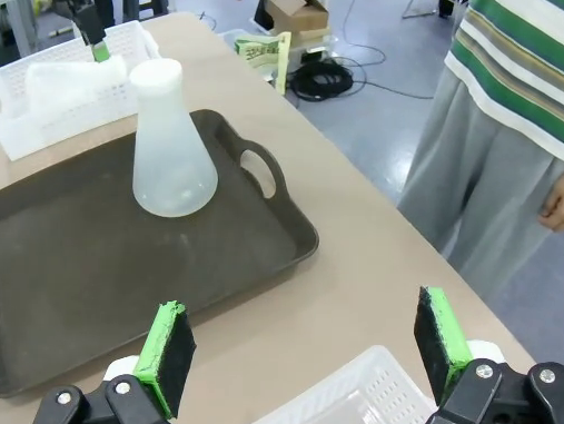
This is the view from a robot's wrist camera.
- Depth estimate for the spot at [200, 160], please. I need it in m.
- 0.444 metres.
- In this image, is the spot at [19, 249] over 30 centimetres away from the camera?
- Yep.
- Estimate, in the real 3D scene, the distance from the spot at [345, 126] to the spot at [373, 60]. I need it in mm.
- 743 millimetres.
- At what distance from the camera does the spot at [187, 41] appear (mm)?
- 758 millimetres.
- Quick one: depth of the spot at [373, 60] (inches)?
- 95.3 inches.
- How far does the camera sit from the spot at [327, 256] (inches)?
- 17.6 inches.
